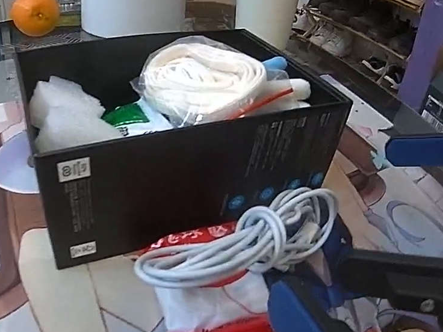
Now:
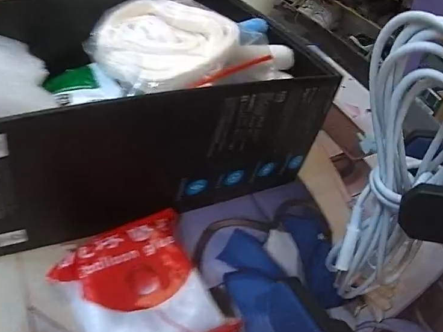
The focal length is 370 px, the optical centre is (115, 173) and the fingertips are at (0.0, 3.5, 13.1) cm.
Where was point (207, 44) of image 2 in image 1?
[240, 82]
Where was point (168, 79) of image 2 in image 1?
[210, 113]
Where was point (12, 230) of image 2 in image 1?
[85, 242]
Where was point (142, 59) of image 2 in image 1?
[187, 96]
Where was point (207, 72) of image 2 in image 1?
[242, 105]
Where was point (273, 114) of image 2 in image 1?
[296, 138]
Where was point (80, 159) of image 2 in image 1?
[144, 179]
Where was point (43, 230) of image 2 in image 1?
[110, 242]
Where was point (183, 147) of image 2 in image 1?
[225, 167]
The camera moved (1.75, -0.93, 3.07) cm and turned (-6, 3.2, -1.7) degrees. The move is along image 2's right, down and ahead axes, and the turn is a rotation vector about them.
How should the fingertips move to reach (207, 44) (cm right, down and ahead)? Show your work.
Same point in image 1: (240, 82)
Lens distortion: too large to triangulate
Depth by eye: about 15.4 cm
Right of the camera: about 4.1 cm
Down from the camera: about -5.7 cm
From the fingertips = (right, down, depth) - fingertips = (4.1, -5.7, 15.4) - (0.0, 3.5, 13.1) = (4.1, -9.2, 2.3) cm
Between the fingers? no
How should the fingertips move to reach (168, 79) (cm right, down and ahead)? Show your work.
Same point in image 1: (210, 113)
Lens distortion: too large to triangulate
Depth by eye: about 15.0 cm
Right of the camera = (x - centre x) * depth / focal length = (168 - 115) * 15.0 / 370 = 2.1 cm
Down from the camera = (y - centre y) * depth / focal length = (79 - 173) * 15.0 / 370 = -3.8 cm
From the fingertips = (right, down, depth) - fingertips = (2.1, -3.8, 15.0) - (0.0, 3.5, 13.1) = (2.1, -7.3, 1.9) cm
Between the fingers? no
